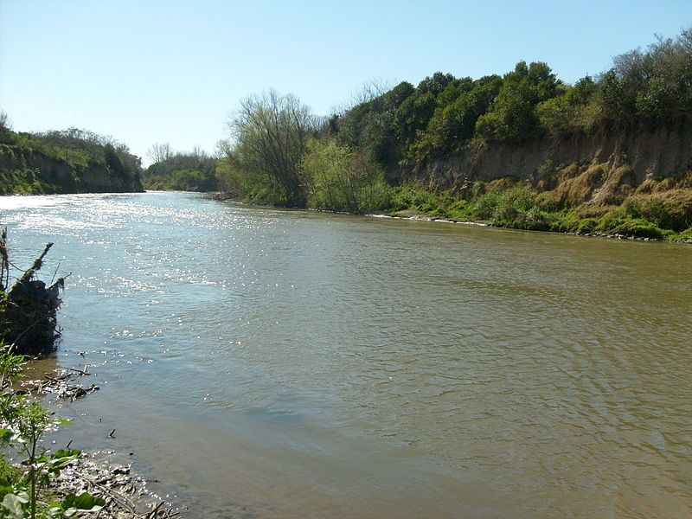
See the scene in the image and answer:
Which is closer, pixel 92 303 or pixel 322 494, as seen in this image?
pixel 322 494

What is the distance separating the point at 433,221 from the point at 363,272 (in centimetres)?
2855

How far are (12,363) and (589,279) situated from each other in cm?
1746

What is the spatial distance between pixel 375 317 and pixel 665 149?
32.5m

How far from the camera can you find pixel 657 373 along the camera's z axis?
9.39 meters

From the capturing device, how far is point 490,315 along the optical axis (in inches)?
526

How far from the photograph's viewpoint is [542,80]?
51406 mm

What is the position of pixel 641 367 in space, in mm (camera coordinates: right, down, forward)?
(5178, 1888, 9695)

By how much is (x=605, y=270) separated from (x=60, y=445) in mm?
19554

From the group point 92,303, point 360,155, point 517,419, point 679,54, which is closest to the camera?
point 517,419

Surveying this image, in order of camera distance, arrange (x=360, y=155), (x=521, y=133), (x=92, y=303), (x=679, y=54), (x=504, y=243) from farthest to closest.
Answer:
(x=360, y=155)
(x=521, y=133)
(x=679, y=54)
(x=504, y=243)
(x=92, y=303)

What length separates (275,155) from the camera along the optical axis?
72938 millimetres

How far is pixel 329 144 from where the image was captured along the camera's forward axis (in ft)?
212

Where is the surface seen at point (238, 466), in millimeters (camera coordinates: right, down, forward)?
(-1145, 2202, 5879)

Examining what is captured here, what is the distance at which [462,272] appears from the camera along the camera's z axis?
64.2 feet

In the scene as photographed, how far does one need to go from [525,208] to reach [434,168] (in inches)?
667

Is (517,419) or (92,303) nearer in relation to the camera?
(517,419)

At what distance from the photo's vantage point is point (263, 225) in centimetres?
3891

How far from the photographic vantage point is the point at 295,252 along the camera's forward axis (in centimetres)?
2447

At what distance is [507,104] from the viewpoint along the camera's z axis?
1906 inches

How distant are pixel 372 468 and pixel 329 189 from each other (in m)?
55.4

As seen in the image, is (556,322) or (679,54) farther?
(679,54)

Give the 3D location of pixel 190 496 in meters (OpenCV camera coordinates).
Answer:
(-1.46, 2.24, 5.21)
